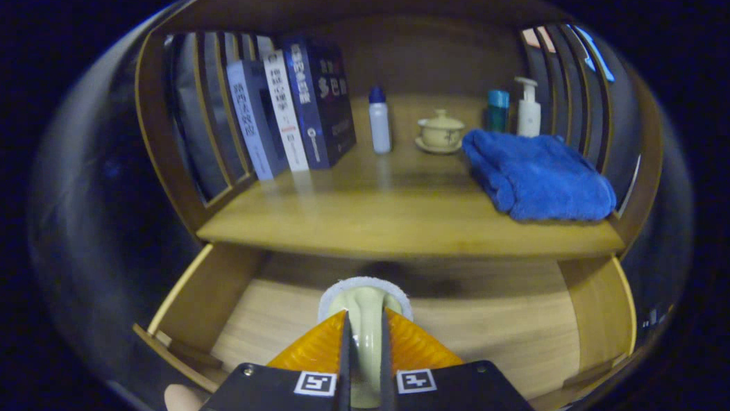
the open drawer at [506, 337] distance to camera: 17.9 centimetres
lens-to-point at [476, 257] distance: 17.0 centimetres
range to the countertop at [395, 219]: 22.4 centimetres
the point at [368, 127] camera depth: 47.3 centimetres
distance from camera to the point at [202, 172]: 52.1 centimetres
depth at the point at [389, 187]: 28.8 centimetres
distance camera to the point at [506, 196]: 19.5 centimetres
